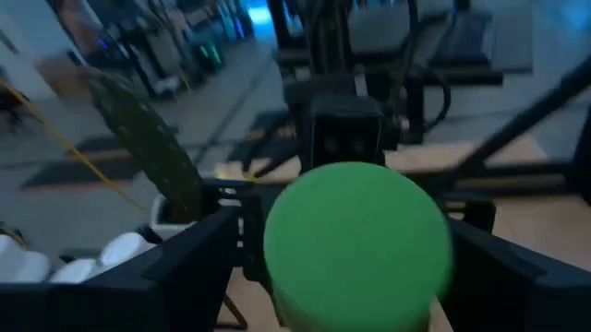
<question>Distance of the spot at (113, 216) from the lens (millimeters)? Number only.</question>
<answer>2216</answer>
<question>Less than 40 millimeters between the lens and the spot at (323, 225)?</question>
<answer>Nope</answer>
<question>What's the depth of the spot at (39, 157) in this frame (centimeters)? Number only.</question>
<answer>355.3</answer>
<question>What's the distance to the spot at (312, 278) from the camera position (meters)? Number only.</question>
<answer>0.066</answer>
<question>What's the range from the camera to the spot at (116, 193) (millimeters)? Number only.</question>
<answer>2483</answer>
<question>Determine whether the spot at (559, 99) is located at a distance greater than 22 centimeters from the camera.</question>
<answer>Yep</answer>
